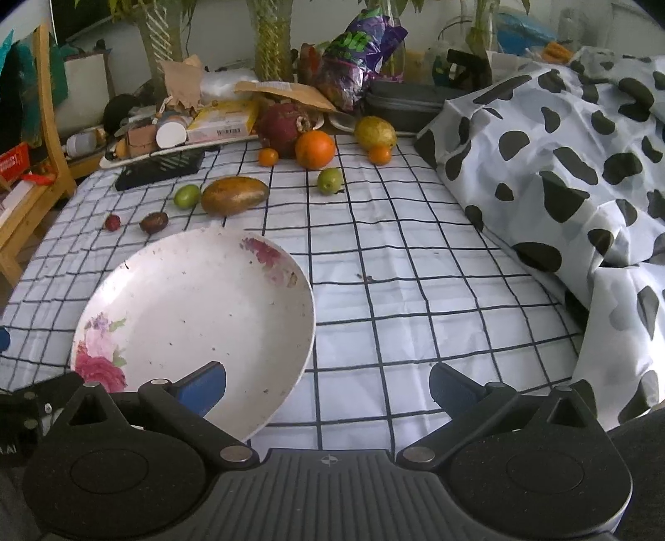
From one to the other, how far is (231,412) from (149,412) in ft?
0.413

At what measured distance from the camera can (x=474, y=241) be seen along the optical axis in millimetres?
307

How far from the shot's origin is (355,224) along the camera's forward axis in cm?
31.7

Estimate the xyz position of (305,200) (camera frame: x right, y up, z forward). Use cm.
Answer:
(-2.8, 10.3, 34.7)

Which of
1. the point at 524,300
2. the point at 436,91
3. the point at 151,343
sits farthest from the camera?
the point at 436,91

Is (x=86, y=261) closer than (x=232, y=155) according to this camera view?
Yes

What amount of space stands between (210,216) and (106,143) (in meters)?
0.792

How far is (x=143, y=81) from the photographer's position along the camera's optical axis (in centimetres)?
79.1

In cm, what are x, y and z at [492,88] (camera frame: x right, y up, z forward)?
(24.2, 30.0, 34.4)

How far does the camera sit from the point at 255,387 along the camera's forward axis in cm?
20.0

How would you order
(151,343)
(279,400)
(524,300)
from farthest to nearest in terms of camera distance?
(524,300)
(151,343)
(279,400)

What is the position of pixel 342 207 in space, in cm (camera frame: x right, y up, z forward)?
(1.5, 9.1, 33.7)

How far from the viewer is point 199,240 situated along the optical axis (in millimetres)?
267

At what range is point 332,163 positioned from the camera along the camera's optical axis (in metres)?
0.403

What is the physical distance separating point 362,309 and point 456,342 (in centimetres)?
8.1

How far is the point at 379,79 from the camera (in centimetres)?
46.4

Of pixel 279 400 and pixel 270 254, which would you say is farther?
pixel 270 254

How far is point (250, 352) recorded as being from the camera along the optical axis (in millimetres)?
220

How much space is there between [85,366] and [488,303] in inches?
13.54

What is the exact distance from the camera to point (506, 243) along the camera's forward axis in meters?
0.293

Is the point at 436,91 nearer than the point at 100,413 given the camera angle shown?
No

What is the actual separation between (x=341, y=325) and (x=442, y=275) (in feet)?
0.350

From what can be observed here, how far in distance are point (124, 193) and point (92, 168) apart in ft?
1.978
